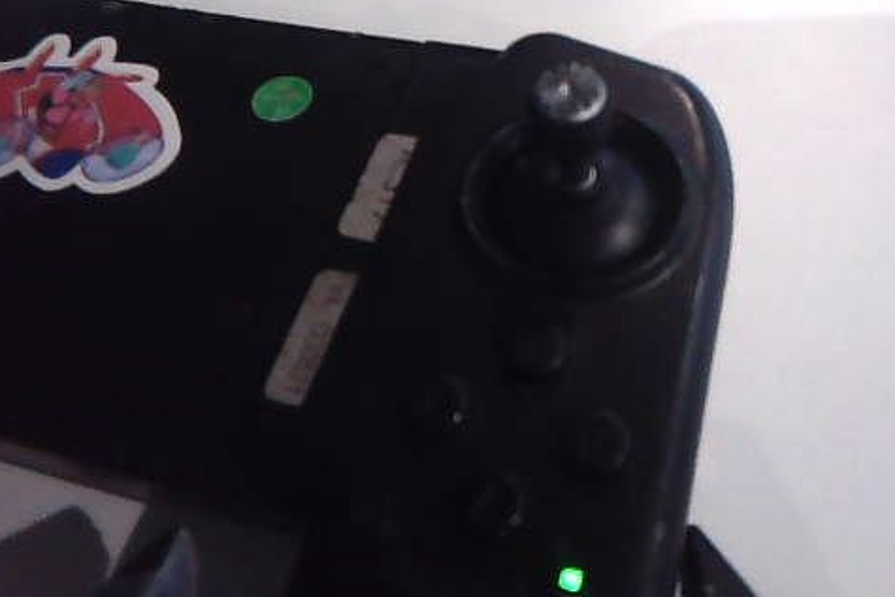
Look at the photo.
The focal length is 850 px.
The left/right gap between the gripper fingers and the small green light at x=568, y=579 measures 0.015m to the right.
